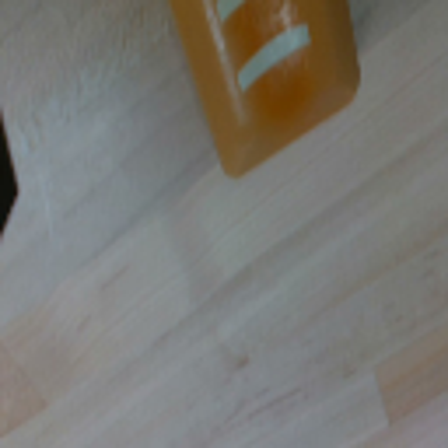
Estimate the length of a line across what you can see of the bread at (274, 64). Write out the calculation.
Physical span ~ 4.6 cm
Opposite edges: (198, 90), (351, 39)
Apparent span = sqrt((351 - 198)**2 + (90 - 39)**2) = 161 px
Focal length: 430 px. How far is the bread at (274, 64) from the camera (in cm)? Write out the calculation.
Distance from the camera = focal length * physical span / apparent span = 430 * 4.6 / 161 = 12.3 cm
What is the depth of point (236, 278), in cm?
17.6
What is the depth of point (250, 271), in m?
0.176
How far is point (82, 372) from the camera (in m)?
0.187
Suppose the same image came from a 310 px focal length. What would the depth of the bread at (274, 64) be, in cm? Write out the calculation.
Distance from the camera = focal length * physical span / apparent span = 310 * 4.6 / 161 = 8.9 cm
